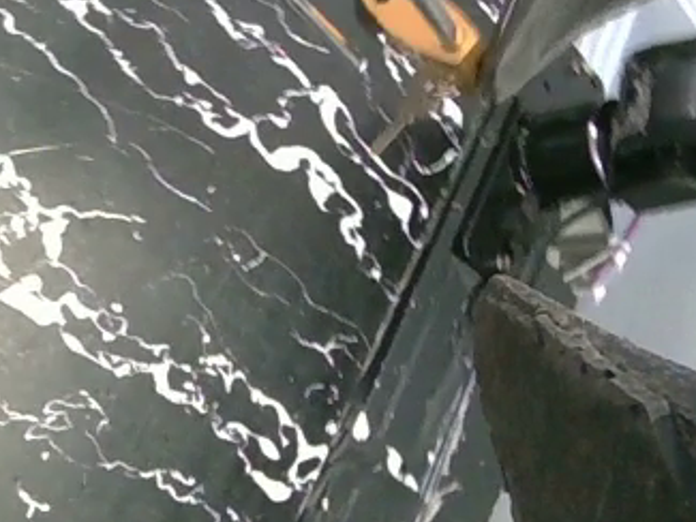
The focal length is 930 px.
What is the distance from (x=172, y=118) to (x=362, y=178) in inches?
5.07

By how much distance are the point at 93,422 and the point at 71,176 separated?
110 millimetres

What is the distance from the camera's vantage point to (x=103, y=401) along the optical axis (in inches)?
16.18

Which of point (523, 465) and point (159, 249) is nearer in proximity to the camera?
point (523, 465)

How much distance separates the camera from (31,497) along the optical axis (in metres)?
0.384

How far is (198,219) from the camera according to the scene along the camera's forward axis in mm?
453

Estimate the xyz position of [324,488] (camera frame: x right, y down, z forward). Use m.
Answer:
(-0.014, 0.117, 0.496)

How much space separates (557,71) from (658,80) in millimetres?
139

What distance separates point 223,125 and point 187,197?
0.046 meters

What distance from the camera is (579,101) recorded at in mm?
610

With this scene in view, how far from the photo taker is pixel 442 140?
583 millimetres

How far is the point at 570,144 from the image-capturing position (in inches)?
23.17

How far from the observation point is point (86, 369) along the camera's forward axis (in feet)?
1.333

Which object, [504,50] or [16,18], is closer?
[504,50]

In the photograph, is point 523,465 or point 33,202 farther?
point 33,202

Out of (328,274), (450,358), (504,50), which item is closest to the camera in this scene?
(504,50)

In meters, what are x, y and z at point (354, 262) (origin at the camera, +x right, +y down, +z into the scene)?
(0.002, 0.000, 0.524)

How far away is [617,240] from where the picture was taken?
0.696 m

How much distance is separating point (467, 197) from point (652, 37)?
27.9cm

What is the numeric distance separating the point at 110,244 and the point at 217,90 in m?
0.103

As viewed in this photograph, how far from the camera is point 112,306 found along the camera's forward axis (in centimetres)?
41.8

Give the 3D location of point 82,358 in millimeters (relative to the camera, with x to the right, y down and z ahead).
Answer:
(-119, 43, 405)

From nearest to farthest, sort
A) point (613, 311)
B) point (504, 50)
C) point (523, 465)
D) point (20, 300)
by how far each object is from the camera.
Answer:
point (523, 465) < point (504, 50) < point (20, 300) < point (613, 311)
